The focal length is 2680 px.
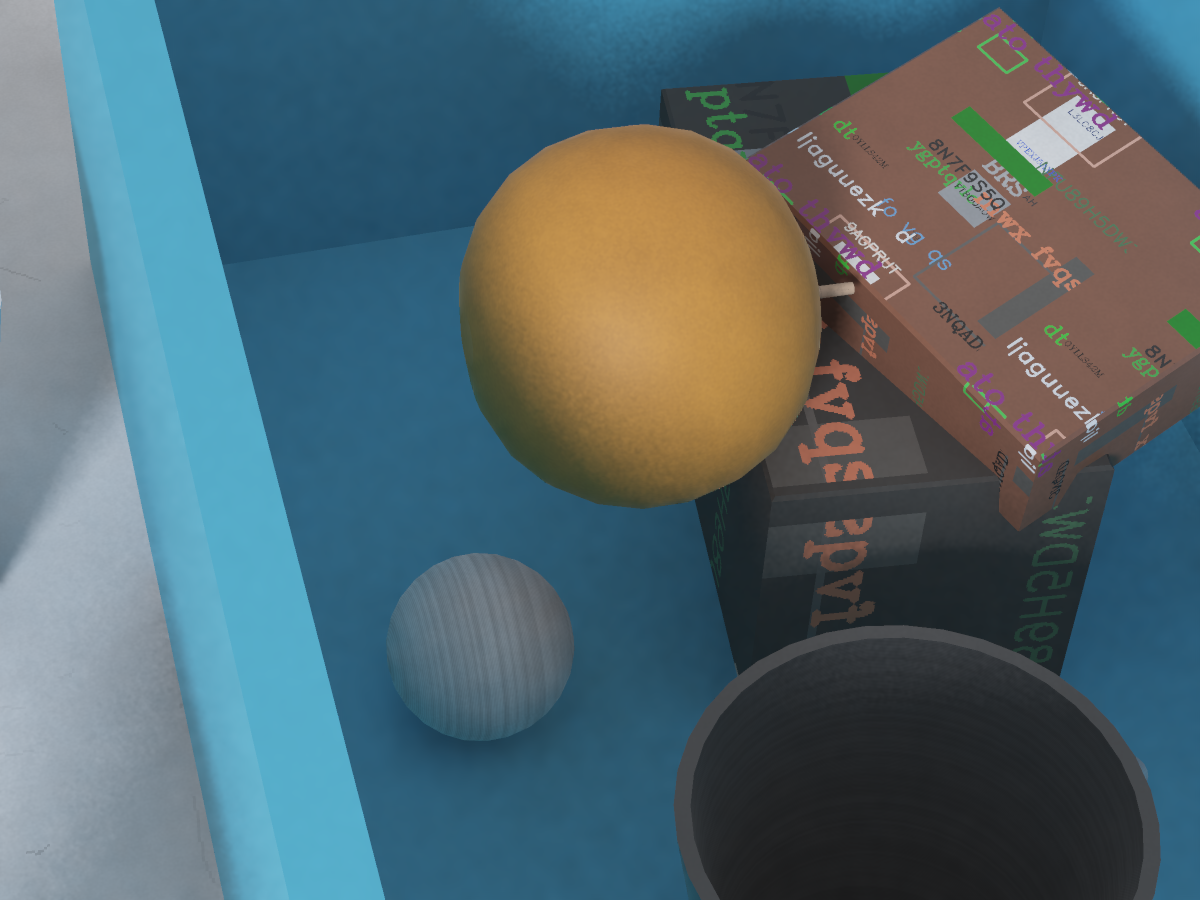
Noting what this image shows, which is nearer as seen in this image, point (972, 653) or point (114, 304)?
point (972, 653)

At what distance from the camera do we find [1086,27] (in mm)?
665

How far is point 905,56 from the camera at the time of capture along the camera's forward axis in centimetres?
68.5

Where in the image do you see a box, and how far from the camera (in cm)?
[1004,256], 54.5 cm

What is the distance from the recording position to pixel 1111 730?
489 mm

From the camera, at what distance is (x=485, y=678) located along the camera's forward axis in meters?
0.550

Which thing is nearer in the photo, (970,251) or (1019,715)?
(1019,715)

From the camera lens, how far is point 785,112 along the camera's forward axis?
0.611 m

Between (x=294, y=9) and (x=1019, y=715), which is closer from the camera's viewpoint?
(x=1019, y=715)

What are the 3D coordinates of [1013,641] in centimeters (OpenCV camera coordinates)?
(8.9, 4.1, 57.8)

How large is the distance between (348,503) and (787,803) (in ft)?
0.491

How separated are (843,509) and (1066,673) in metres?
0.089

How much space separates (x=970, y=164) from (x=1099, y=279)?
0.124 ft

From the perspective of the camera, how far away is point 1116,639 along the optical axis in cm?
60.2

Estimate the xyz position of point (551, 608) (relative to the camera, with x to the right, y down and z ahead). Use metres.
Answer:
(-0.010, 0.033, 0.559)

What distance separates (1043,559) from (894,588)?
0.032 metres

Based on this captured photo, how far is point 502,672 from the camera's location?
55.0cm

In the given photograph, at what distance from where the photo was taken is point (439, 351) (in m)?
0.656
